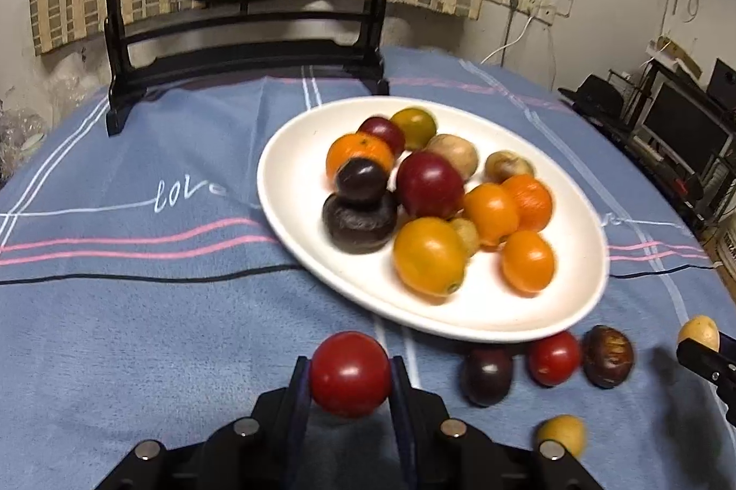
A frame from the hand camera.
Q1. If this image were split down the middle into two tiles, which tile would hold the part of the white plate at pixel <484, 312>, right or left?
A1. Right

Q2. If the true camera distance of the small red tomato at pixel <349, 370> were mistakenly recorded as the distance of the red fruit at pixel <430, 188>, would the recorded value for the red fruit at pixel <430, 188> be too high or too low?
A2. Too low

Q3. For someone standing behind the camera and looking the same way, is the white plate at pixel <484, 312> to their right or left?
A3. Right

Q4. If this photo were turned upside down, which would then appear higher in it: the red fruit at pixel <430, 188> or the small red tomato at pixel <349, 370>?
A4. The small red tomato

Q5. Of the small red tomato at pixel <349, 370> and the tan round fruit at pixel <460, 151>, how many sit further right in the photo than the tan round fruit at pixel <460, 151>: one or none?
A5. None

